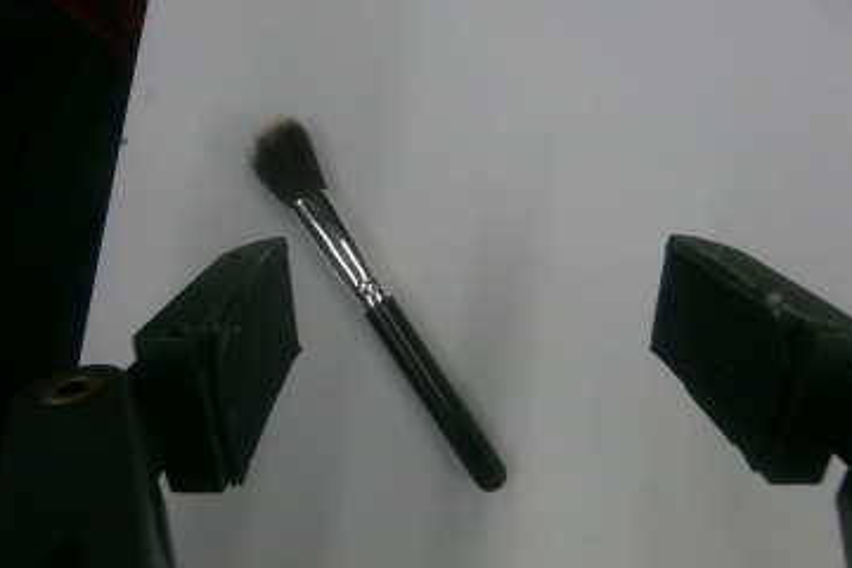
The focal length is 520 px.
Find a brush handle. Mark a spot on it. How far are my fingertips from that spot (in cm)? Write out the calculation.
Where the fingertips would meet: at (480, 313), depth ≈ 11.2 cm
Brush handle: at (453, 417), depth ≈ 17.0 cm
Ahead = object depth − fingertip depth = 17.0 − 11.2 = 5.8 cm
Right of the fingertips ≈ -0.4 cm
Down from the fingertips ≈ 3.8 cm
Distance = √(ahead² + right² + down²) = √(5.8² + (-0.4)² + 3.8²) = 6.9 cm
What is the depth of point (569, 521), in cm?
17.4
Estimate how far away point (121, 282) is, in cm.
18.5
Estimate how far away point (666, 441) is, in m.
0.179
